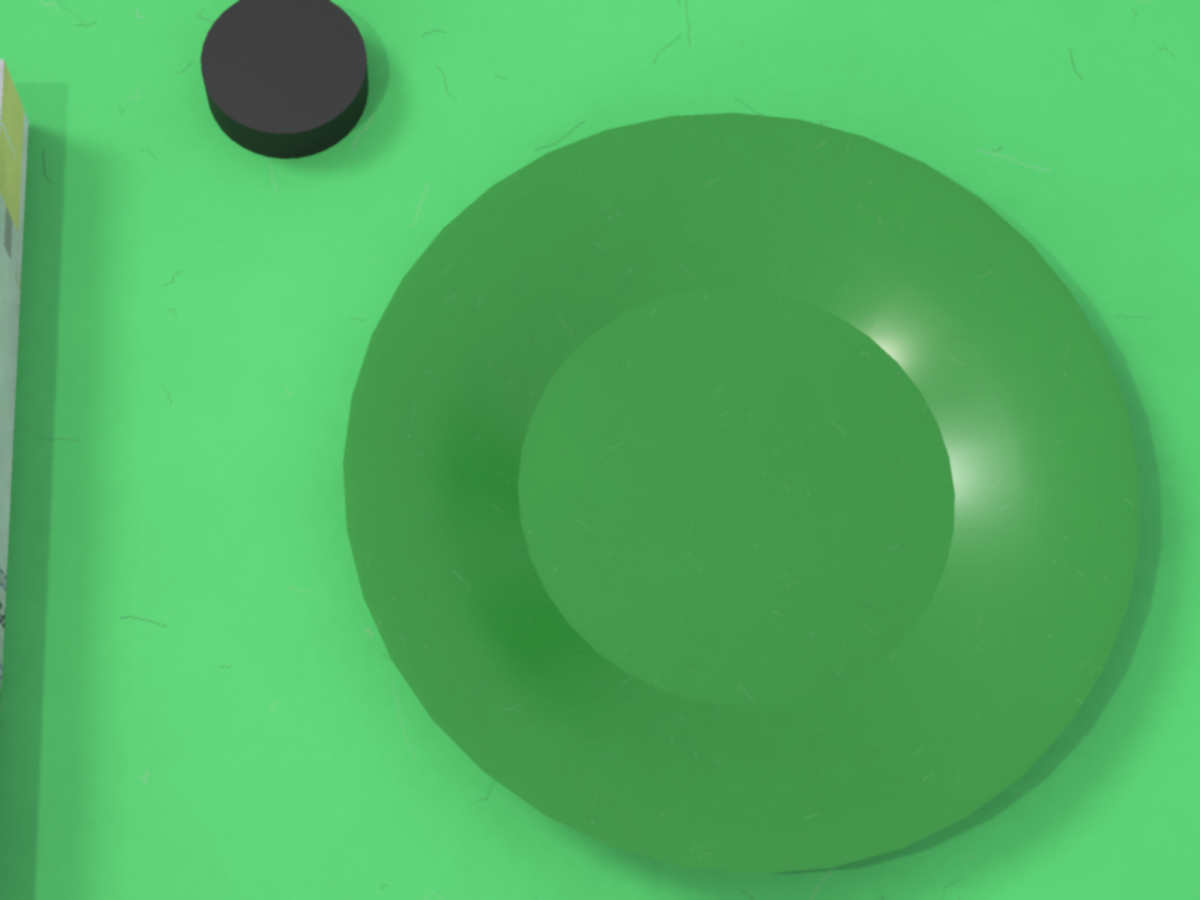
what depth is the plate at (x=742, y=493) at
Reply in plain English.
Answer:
Roughly 456 millimetres.
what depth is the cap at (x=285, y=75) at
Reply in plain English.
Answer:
Roughly 474 millimetres.
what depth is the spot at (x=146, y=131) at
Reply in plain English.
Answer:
Roughly 480 millimetres.
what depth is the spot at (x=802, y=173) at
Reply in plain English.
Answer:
Roughly 471 millimetres.
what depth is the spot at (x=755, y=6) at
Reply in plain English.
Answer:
Roughly 502 millimetres.
